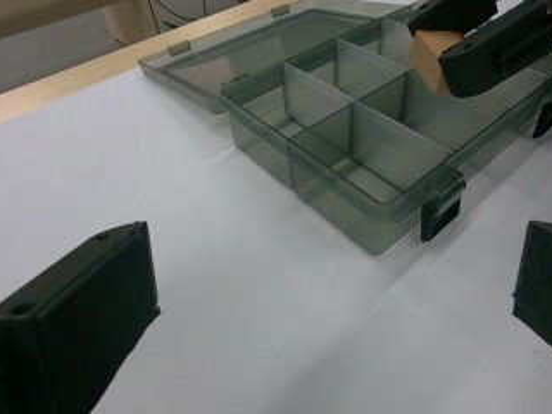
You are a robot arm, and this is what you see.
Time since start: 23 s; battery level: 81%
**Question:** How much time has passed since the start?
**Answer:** 23 s

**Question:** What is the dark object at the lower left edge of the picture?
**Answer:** A gripper finger

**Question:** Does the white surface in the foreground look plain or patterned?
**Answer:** Plain

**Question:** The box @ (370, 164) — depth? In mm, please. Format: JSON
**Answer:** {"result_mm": 219}

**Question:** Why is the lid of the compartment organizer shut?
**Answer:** It isn't shut; the lid is open.

